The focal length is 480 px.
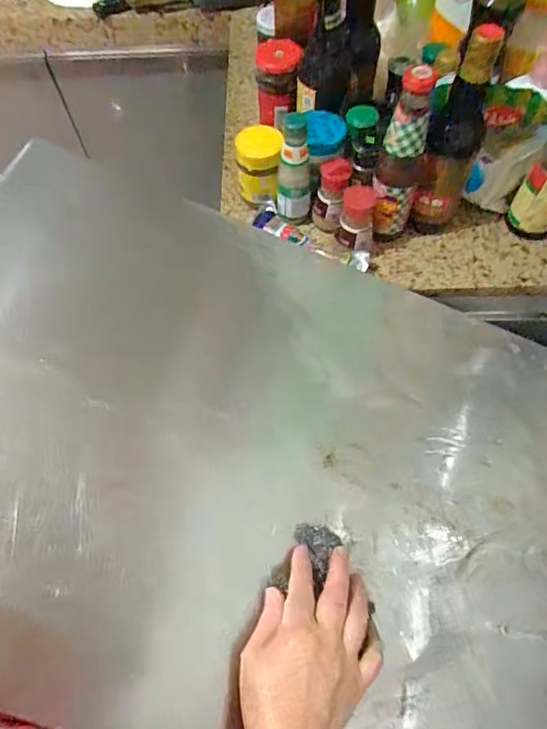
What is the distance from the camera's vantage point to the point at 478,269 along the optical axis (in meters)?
0.62

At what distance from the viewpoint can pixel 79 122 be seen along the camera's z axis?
4.052 ft

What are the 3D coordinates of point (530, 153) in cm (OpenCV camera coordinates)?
(31.9, -26.2, 59.7)

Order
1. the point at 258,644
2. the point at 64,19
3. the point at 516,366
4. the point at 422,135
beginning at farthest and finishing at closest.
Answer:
the point at 64,19 > the point at 516,366 > the point at 422,135 > the point at 258,644

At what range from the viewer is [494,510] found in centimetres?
50.6

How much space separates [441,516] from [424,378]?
0.501 feet

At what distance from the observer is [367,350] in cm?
54.1

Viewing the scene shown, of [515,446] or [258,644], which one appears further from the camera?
[515,446]

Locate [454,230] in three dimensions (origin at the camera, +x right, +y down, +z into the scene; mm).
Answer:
(249, -184, 661)

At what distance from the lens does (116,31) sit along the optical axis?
970mm

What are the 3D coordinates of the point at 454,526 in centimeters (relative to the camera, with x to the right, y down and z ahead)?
(18.2, 16.4, 48.5)

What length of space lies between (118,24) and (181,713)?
3.786ft

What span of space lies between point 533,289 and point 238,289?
38.5cm

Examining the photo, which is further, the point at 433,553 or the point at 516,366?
the point at 516,366

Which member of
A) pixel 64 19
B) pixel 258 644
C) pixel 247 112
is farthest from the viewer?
pixel 64 19

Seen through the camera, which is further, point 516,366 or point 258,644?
point 516,366

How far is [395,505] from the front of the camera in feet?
1.57

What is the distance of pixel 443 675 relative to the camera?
1.397 feet

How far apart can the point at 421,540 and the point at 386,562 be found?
45mm

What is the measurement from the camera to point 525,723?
1.385 ft

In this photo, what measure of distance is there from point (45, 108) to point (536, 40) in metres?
1.09

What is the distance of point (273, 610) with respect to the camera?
391 millimetres

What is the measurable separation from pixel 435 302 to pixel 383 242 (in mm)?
104
